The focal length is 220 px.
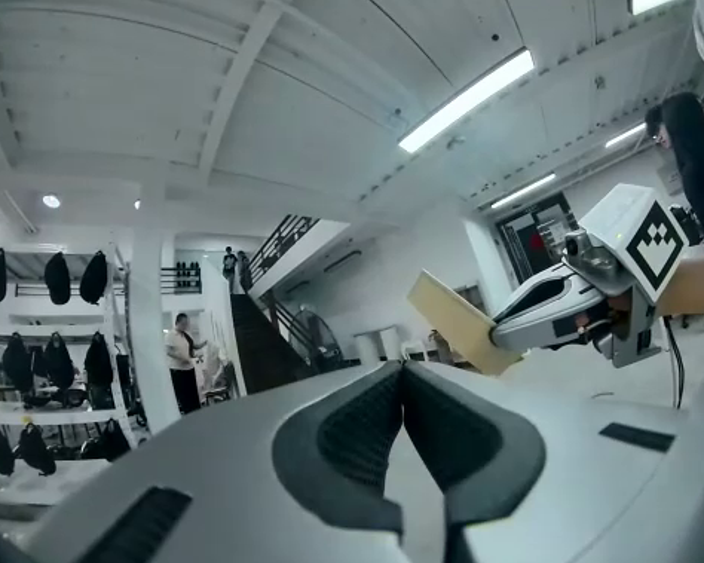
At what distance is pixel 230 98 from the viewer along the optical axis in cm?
119.2

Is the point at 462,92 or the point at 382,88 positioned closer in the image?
the point at 462,92

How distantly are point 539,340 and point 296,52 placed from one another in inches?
74.32

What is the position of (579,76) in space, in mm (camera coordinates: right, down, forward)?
(2390, -2200, 1001)

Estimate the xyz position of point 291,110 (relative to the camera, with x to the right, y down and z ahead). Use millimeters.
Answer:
(-556, -1365, 1538)

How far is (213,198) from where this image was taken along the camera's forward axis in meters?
2.142

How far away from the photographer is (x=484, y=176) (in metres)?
3.009

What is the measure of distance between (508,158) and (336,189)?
8.826 ft

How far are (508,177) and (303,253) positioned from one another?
13.739ft

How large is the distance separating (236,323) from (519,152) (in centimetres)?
663.0

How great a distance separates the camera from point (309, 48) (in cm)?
103.7

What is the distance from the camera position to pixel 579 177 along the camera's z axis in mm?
3030

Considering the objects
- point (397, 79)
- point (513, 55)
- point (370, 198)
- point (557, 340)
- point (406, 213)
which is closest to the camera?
point (557, 340)

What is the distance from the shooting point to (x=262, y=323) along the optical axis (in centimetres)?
562.3

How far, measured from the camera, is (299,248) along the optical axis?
14.739 ft

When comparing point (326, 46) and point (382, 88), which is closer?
point (326, 46)

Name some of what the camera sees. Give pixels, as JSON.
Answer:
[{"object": "container", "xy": [456, 324]}]

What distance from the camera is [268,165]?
83.83 inches
